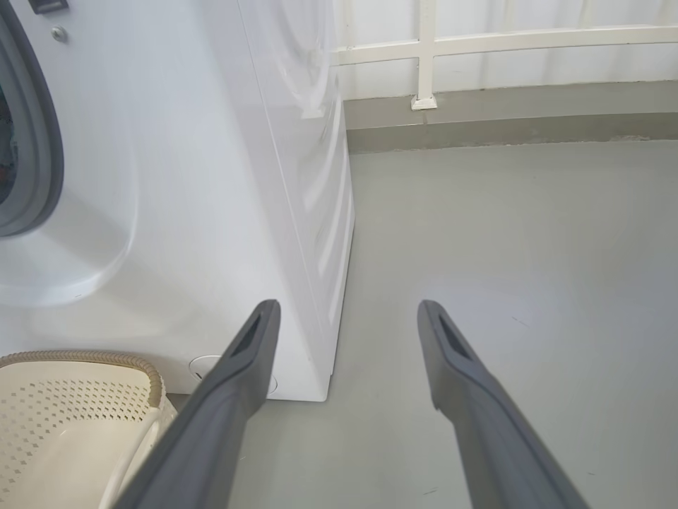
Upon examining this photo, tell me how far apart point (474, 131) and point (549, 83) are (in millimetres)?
283

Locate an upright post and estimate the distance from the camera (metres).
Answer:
[426,49], 0.749 metres

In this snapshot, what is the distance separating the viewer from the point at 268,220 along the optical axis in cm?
23.1

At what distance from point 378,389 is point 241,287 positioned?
22.9 centimetres

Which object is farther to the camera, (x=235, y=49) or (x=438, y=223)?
(x=438, y=223)

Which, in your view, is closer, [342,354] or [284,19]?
[284,19]

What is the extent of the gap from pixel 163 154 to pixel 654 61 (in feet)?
3.75

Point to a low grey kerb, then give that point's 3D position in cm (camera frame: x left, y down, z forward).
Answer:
(557, 116), at (-48.3, -30.3, 75.2)

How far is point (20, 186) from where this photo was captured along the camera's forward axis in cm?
24.8

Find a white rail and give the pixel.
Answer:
[557,39]

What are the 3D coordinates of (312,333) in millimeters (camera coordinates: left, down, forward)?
(26, 77, 337)

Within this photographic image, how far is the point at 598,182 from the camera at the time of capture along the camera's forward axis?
2.163 ft

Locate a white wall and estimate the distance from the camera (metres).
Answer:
(592, 70), 0.835 metres

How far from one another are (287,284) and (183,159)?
118mm

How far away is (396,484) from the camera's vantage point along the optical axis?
13.13 inches

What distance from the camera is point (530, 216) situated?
0.61m

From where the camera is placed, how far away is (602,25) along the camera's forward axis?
723 millimetres

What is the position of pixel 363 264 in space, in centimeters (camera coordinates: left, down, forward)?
(-4.1, 1.8, 57.7)

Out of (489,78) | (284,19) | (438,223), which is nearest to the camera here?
(284,19)

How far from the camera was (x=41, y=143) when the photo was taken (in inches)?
8.76

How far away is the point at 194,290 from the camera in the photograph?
0.941 ft
